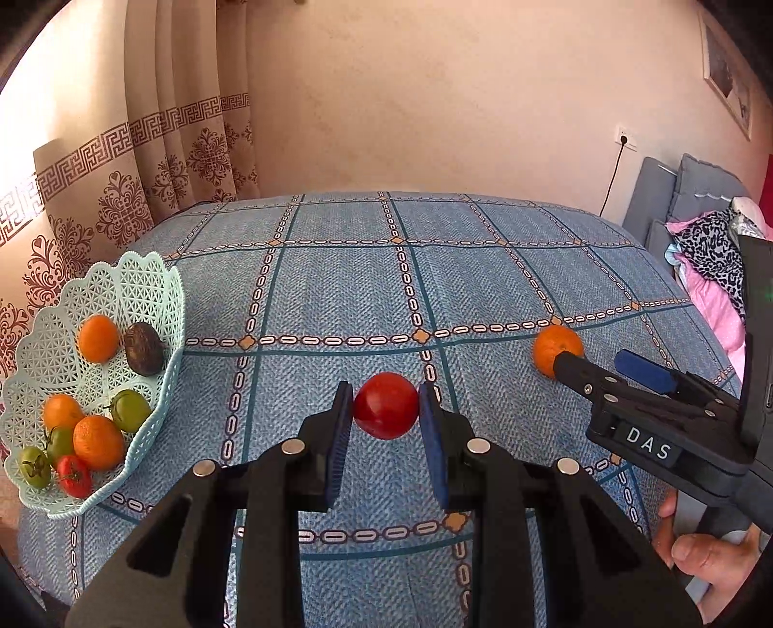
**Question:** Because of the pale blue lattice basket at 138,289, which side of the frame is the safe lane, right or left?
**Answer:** Right

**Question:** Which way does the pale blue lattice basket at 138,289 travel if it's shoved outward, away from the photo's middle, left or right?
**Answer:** Left

